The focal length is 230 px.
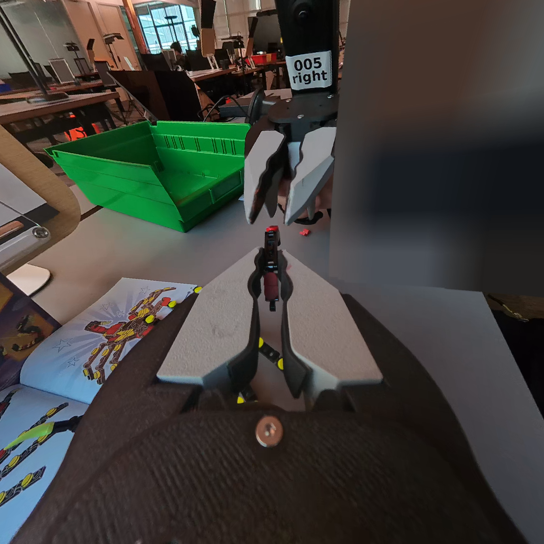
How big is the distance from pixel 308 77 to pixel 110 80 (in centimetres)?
515.3

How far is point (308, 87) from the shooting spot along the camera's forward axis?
0.715 feet

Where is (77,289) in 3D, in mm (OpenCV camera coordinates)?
(-233, 21, 274)

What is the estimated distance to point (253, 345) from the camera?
74 mm

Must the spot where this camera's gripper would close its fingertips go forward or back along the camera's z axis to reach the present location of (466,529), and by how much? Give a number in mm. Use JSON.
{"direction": "back", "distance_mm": 114}

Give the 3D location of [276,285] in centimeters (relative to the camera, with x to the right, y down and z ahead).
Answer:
(0.2, 0.8, 13.1)

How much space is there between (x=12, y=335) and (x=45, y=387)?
4.9 cm

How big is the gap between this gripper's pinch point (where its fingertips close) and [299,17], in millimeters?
176

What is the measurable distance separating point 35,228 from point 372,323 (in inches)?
12.65

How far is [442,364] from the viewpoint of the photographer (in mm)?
177

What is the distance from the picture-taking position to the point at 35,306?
0.639ft

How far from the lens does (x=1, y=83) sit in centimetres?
389.3

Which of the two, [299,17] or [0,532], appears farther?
[299,17]

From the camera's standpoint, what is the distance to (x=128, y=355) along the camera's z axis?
0.07 meters

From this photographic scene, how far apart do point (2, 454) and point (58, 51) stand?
25.112 ft

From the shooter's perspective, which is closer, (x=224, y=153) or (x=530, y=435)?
(x=530, y=435)

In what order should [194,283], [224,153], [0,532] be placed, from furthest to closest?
[224,153] > [194,283] > [0,532]

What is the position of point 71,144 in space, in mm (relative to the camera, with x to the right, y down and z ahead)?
(-354, -225, 403)

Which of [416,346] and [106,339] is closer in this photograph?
[416,346]

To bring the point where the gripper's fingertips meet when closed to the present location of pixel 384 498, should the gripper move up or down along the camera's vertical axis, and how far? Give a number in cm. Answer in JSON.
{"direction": "down", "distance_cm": 5.6}

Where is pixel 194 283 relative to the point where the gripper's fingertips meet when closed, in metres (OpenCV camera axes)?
(-0.090, 0.028, 0.113)

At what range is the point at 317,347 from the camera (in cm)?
7.3

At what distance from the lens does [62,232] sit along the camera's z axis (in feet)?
0.87

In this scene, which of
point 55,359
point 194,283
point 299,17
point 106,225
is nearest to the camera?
point 299,17

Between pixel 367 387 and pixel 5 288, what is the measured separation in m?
0.26

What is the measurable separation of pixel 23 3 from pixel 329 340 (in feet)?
26.36

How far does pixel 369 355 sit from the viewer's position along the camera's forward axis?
7.1 cm
